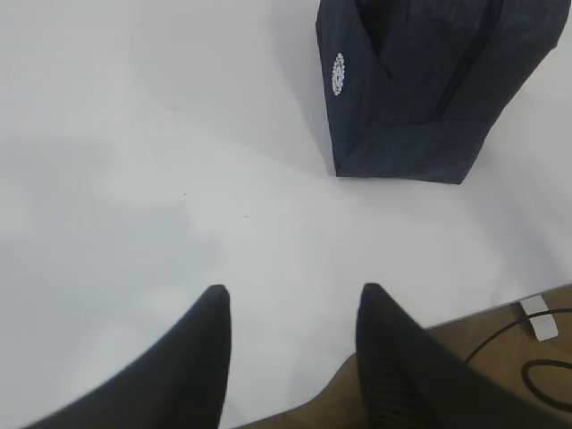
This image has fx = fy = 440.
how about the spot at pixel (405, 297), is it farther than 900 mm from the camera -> No.
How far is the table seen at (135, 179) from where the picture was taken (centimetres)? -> The camera is 38.7 cm from the table seen at (135, 179).
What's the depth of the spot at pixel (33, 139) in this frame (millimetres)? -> Maybe 397 mm.
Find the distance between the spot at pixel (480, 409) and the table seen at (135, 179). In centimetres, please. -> Looks like 36.3 cm.
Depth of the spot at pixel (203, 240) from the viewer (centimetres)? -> Estimated at 36.5 cm.
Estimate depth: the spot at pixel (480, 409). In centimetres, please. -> Approximately 6.5 cm.
